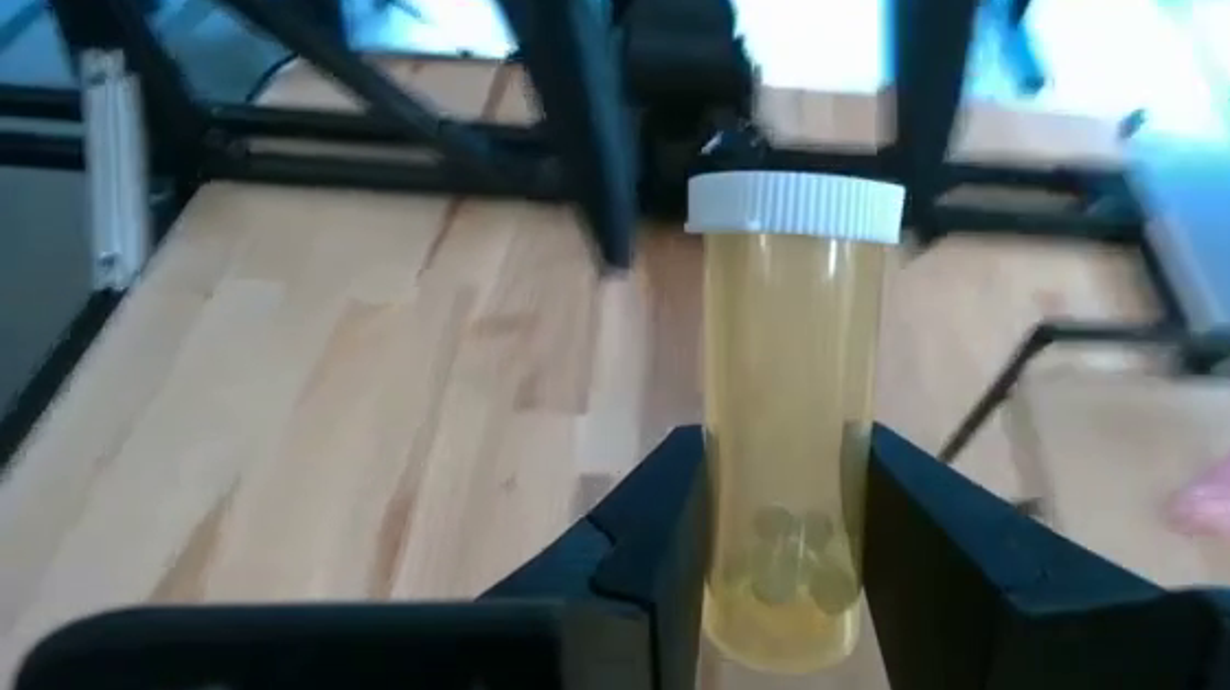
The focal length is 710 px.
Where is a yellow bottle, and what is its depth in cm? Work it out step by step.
Location: (801, 231)
Opposite edges: (795, 174), (795, 671)
Apparent size = 671 − 174 = 497 px
Actual size ≈ 6.3 cm
Distance from the camera = focal length × actual size ÷ apparent size = 710 × 6.3 ÷ 497 = 9.0 cm
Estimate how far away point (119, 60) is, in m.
0.45
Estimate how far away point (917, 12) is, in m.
0.11
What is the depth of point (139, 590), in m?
0.36
